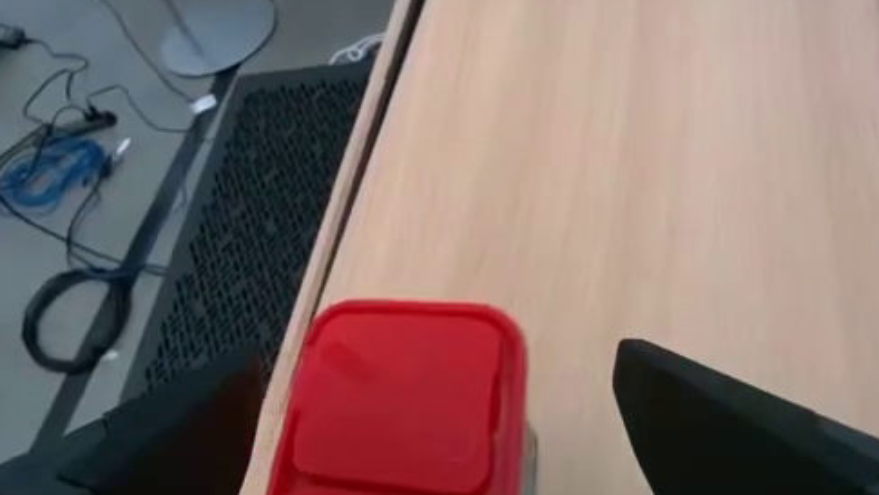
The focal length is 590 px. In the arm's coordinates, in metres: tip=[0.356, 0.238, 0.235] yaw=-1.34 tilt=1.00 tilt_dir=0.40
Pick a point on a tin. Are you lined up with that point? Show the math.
Tin: at (399, 425)
Going straight down, the gripper lands at: (451, 375)
Error right in the picture ≈ -0.010 m
Error up in the picture ≈ -0.009 m
Picture right, in the arm's axes = (cos(yaw), sin(yaw)) = (cos(-1.34), sin(-1.34)) = (0.229, -0.973)
Picture up, in the arm's axes = (-sin(yaw), cos(yaw)) = (0.973, 0.229)
Move = error right * picture right + error up * picture up = -0.010 * (0.229, -0.973) + (-0.009) * (0.973, 0.229) = (-0.011, 0.008) m
Goal = tip + move = (0.356, 0.238) + (-0.011, 0.008) = (0.345, 0.246) m
Length of the move = sqrt((-0.011)^2 + 0.008^2) = 0.014 m
Lined up (within 0.02 m)? 0.014 < 0.02, so yes
